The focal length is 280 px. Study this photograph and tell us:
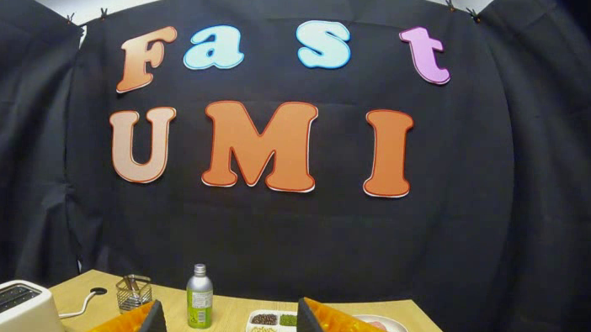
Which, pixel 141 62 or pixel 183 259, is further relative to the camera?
pixel 141 62

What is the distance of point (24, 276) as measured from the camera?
2.024 feet

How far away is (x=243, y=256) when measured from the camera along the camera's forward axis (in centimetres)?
85.3

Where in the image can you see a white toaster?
(7, 315)

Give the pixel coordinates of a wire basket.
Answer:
[132,292]

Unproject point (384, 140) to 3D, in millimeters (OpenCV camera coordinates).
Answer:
(300, -100, 892)

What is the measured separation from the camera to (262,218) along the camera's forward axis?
86.6cm

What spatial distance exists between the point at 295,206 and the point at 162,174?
491mm

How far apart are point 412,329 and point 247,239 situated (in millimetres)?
609

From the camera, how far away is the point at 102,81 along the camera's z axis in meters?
0.990

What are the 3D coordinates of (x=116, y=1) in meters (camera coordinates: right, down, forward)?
(-1.022, -1.280, 1.185)

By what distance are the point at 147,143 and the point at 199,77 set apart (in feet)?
1.141

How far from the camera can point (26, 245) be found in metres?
0.670

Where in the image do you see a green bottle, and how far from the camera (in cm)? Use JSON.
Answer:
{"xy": [200, 297], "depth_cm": 53.6}

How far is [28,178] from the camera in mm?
726

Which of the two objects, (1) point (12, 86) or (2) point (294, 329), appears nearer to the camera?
(2) point (294, 329)

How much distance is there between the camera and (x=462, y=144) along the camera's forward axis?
89.0cm

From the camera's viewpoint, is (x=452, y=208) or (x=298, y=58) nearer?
(x=452, y=208)

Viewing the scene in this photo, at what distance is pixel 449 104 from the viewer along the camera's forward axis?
91.4 centimetres

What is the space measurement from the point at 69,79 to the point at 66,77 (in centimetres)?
2.3
